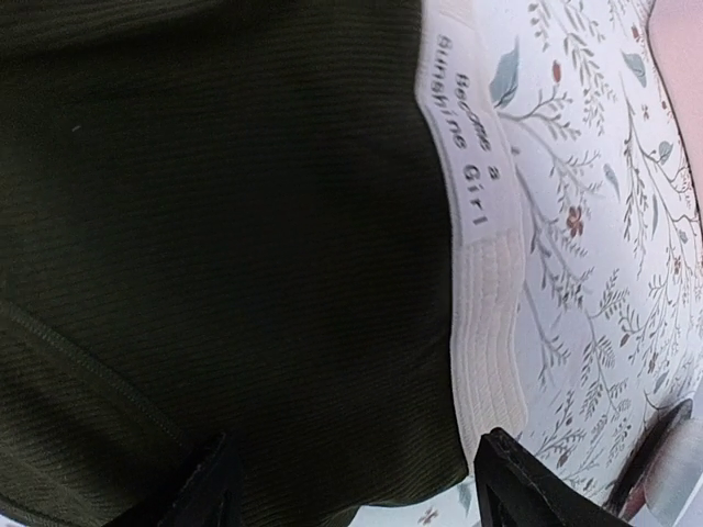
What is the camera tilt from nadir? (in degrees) 25
